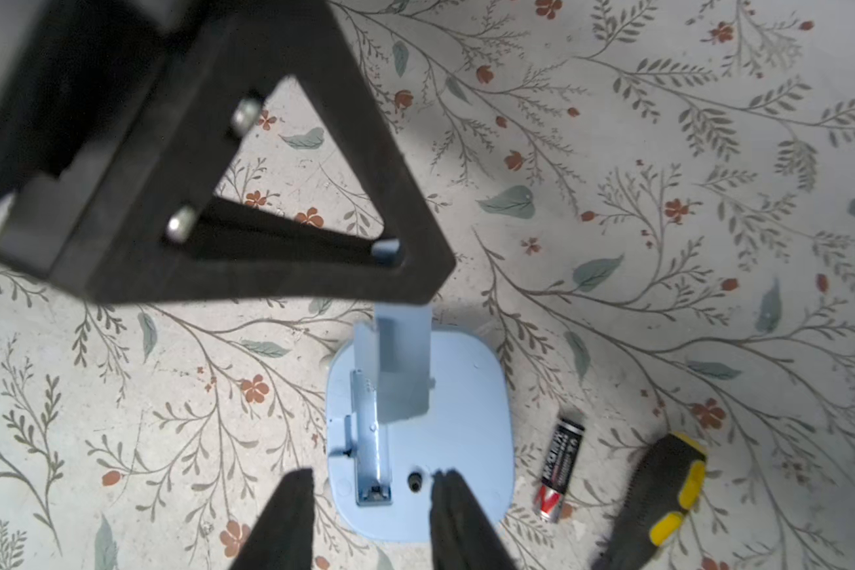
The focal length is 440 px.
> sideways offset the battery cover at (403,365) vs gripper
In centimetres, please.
right by 0.6 centimeters
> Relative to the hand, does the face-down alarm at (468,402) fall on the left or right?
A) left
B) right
B) right
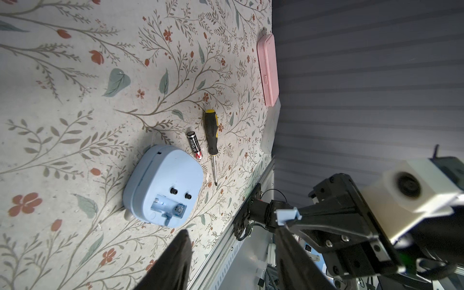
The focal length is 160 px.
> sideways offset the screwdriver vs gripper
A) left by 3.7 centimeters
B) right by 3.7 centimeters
A) left by 3.7 centimeters
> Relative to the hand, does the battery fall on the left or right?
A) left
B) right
A) left
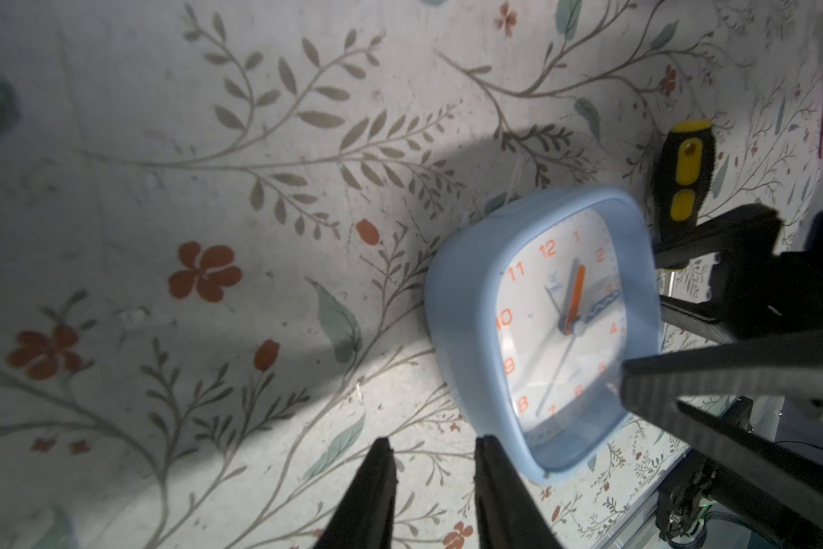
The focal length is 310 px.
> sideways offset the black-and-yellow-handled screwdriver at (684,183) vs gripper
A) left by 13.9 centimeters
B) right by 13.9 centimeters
B) right by 13.9 centimeters
